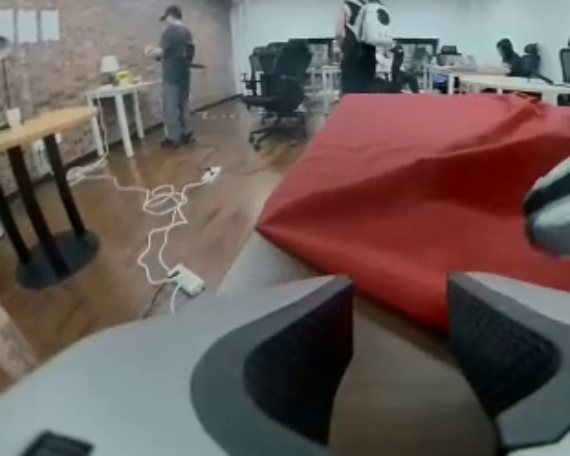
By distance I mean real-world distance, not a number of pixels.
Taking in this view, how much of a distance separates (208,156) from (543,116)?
9.265 feet

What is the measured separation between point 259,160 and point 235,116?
2246mm

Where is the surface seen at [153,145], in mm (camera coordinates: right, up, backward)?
(-1638, 880, -3419)

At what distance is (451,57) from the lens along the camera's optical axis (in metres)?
2.966

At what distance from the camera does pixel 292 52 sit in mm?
2870

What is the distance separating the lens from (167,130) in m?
3.304

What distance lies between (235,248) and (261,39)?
16.923ft

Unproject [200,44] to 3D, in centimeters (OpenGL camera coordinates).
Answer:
(-185.3, 322.2, -473.9)

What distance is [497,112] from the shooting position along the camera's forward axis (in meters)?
0.557

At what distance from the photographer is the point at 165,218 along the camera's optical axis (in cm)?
192.7

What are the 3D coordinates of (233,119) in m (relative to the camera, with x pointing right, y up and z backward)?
(-0.860, 1.588, -4.254)

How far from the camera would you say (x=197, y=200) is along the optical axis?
2093mm

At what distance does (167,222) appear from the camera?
1.896 meters

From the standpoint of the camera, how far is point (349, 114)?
2.410 ft

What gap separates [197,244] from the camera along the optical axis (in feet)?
5.435
